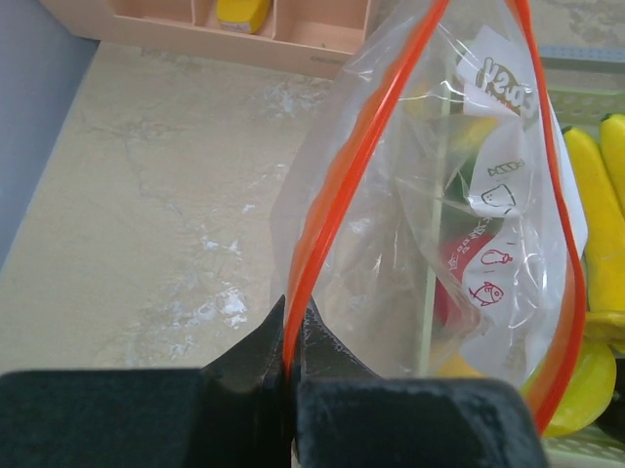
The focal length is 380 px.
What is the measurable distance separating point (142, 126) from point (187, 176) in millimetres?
78

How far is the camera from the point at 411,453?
2.9 cm

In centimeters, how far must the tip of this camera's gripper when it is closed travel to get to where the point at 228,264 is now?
21.1

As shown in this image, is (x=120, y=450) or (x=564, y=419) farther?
(x=564, y=419)

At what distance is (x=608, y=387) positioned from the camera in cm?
26.0

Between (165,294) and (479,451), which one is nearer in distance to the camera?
(479,451)

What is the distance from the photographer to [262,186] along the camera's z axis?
1.180 ft

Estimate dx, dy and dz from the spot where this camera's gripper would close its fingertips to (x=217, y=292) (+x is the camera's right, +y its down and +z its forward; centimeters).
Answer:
(-8.2, 2.4, 19.3)

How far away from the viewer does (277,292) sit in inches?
13.21

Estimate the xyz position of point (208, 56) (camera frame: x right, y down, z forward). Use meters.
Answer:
(-0.113, -0.188, 0.390)

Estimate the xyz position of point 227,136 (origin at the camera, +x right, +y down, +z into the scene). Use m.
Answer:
(-0.089, -0.099, 0.374)

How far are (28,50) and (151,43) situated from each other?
0.12 meters

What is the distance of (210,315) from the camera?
337mm

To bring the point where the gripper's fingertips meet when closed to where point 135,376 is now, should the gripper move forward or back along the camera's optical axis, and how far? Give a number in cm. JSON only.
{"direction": "back", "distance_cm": 11.6}

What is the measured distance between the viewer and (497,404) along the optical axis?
1.23 inches

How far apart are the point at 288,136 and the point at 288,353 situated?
12.16 inches

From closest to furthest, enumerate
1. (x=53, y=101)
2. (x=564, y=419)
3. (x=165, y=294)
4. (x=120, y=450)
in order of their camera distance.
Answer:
(x=120, y=450)
(x=564, y=419)
(x=165, y=294)
(x=53, y=101)

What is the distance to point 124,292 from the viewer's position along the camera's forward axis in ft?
1.14

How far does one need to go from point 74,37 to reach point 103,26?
5.9cm

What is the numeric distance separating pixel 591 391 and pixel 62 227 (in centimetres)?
46.5

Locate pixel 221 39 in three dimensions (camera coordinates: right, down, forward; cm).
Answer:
(-9.2, -18.9, 35.9)

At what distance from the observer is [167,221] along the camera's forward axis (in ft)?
1.18

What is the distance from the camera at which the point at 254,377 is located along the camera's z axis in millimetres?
70

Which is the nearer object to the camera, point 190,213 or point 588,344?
point 588,344

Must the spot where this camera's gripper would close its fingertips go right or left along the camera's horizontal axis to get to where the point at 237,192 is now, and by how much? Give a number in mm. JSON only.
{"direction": "left", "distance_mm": 67}

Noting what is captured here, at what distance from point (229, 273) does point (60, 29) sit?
12.90 inches

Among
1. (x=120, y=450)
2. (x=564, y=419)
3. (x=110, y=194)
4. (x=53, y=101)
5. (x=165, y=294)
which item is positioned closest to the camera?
(x=120, y=450)
